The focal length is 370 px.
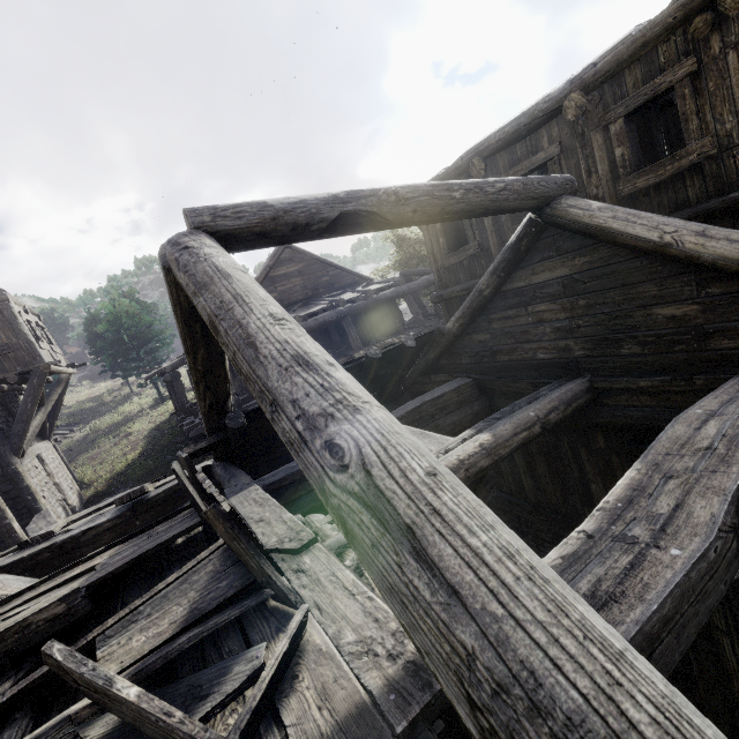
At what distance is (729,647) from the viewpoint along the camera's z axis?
2.83m

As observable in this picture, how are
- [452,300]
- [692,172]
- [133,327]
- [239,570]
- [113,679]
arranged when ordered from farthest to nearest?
[133,327] > [452,300] > [692,172] > [239,570] > [113,679]

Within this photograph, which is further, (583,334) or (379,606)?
(583,334)

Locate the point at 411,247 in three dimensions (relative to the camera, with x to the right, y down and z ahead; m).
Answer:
(2.51, -7.25, 21.98)

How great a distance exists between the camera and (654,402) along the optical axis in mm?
4637

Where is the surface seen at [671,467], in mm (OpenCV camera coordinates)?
(2246, 726, 2748)

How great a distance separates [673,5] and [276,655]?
8.82 meters

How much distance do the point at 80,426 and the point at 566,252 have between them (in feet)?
122

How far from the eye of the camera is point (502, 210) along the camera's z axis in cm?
475

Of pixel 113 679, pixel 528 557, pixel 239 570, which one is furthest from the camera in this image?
pixel 239 570

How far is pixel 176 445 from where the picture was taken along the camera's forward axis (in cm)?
2012

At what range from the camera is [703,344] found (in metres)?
4.14

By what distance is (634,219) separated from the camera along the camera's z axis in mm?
4320

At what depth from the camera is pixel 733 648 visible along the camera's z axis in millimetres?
2818

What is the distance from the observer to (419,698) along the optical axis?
169 cm

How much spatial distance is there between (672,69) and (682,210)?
79.2 inches

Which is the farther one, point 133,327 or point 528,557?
point 133,327

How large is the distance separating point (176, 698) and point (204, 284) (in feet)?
7.78

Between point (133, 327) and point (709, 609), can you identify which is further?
point (133, 327)

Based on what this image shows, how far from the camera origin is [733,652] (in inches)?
111

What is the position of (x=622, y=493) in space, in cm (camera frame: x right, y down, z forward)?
(184, 90, 268)

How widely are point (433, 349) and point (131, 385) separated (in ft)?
169

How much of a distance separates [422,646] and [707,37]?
8144mm
